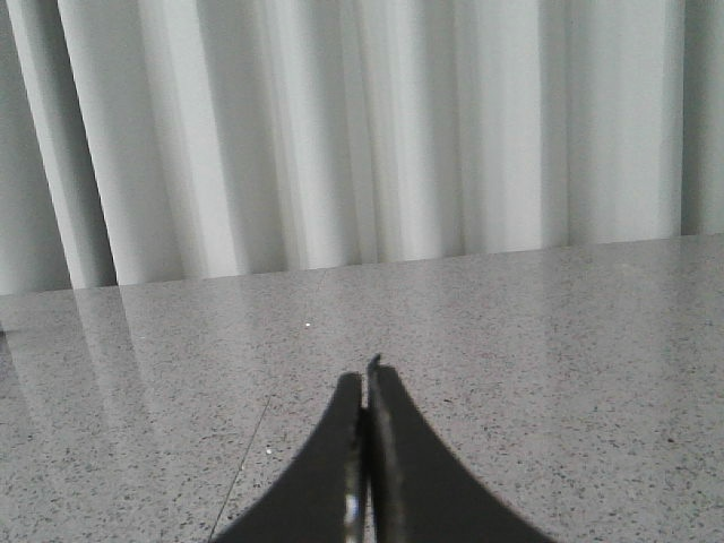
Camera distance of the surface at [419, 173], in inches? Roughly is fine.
27 in

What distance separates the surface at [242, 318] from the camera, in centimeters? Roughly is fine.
57 cm

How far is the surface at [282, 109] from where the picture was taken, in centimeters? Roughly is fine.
69 cm

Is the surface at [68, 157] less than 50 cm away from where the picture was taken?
No

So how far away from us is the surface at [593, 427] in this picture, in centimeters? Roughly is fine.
32 cm

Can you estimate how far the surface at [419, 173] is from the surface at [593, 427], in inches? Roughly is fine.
17 in

